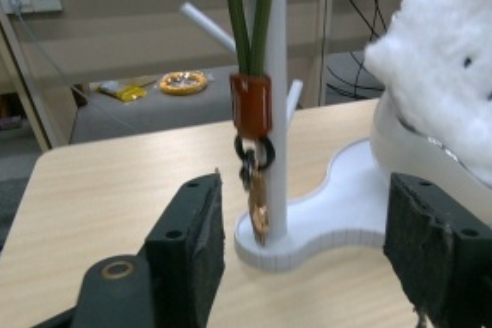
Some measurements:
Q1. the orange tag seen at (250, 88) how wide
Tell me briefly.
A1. roughly 2.0cm

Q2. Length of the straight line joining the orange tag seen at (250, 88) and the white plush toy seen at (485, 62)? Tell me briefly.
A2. Roughly 15.7cm.

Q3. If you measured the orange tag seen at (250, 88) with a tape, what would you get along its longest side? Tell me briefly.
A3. Somewhere around 3.3cm.

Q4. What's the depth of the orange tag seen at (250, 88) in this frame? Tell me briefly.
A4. 18.8cm or so.

